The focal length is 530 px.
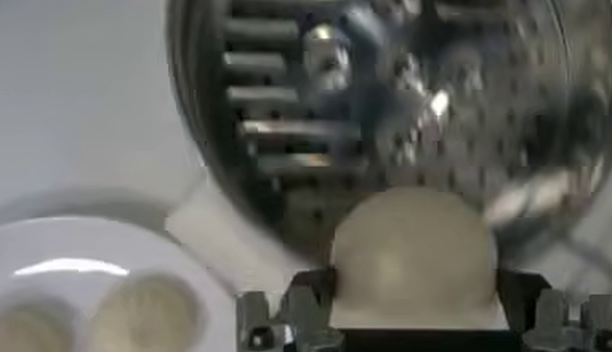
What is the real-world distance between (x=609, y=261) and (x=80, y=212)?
541 mm

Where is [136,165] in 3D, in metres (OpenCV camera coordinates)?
(-0.148, -0.010, 0.499)

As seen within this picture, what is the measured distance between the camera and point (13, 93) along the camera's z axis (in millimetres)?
490

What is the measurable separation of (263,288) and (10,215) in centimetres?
22.2

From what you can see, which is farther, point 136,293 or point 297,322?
point 136,293

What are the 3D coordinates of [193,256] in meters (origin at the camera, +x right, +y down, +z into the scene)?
(-0.099, 0.073, 0.500)

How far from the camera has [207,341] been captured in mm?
491

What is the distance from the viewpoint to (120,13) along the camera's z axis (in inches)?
19.59

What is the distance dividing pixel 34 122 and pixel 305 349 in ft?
1.39

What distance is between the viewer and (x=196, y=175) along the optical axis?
0.50 m

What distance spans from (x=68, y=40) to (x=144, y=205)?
0.16 m

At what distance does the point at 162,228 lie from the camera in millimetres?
502

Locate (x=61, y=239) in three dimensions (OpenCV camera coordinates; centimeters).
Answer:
(-20.2, 5.3, 48.1)

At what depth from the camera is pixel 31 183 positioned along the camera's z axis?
0.49 metres

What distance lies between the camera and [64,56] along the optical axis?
19.42 inches

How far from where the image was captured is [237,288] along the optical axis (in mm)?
508

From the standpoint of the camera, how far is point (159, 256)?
480mm

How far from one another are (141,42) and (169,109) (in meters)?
0.07

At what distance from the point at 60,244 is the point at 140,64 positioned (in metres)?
0.17
